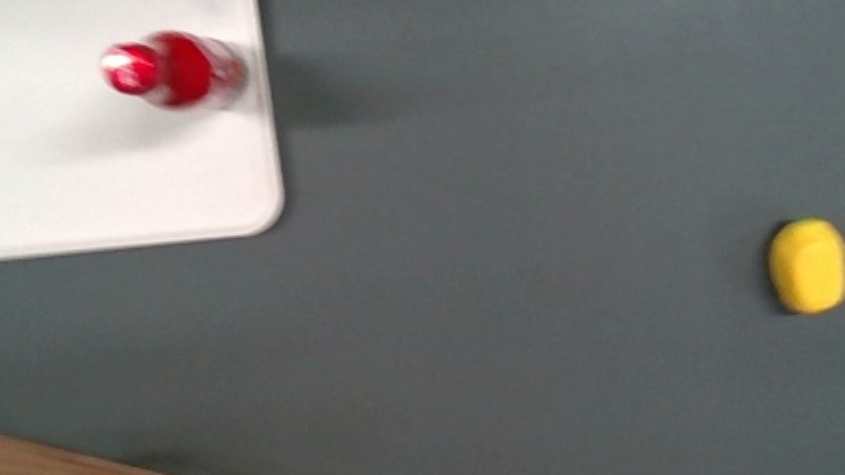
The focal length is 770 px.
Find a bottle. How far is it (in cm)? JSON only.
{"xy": [179, 72], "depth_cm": 45.0}
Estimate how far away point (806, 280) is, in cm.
60.3
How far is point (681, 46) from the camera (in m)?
0.60
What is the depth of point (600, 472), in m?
0.68
